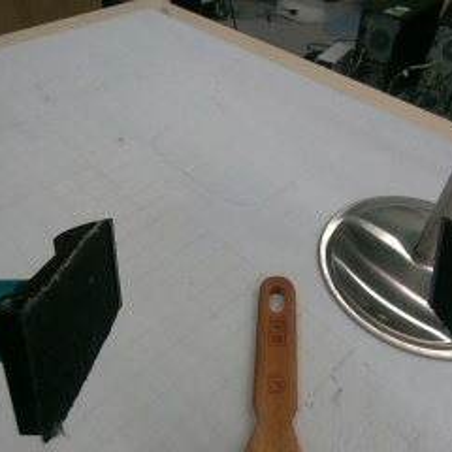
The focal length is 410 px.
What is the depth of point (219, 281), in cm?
28.8
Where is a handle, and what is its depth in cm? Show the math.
Position in the image: (277, 388)
Edges: (255, 364), (296, 364)
Size in pixels = 296 - 255 = 41 px
Physical size ≈ 2.4 cm
Depth = focal length * physical size / size in pixels = 410 * 2.4 / 41 = 24.0 cm
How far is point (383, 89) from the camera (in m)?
1.616
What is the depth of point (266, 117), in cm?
44.3
